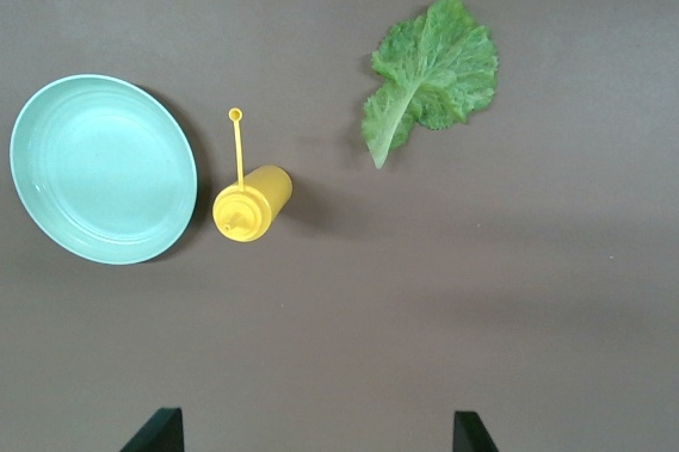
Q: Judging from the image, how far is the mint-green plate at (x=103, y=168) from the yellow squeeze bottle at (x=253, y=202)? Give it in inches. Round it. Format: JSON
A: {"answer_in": 10}
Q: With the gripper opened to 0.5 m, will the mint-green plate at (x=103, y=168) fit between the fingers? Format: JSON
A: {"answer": true}
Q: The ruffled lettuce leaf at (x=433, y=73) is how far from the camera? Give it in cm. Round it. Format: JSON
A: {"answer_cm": 45}
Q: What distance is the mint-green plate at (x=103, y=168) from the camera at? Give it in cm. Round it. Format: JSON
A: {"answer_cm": 50}
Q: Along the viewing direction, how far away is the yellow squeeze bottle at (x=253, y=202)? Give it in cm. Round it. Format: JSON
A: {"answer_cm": 36}
